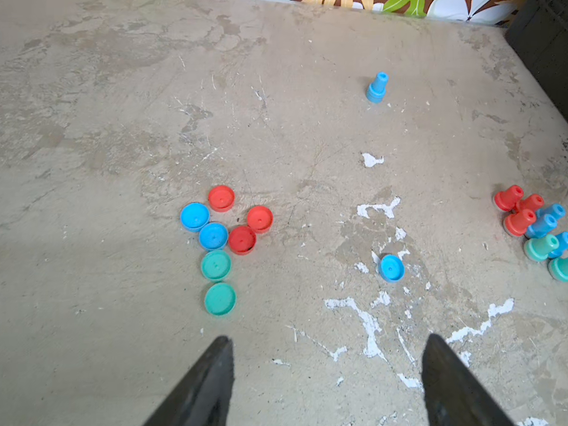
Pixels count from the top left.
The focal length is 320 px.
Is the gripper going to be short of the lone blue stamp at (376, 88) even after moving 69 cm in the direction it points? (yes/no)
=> no
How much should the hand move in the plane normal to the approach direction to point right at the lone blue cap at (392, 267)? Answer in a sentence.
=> Aligning the claw with the lone blue cap at (392, 267) in the gripper frame takes 6.5 cm to the right and 14.9 cm down.
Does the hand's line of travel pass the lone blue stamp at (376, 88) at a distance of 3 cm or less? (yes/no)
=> no
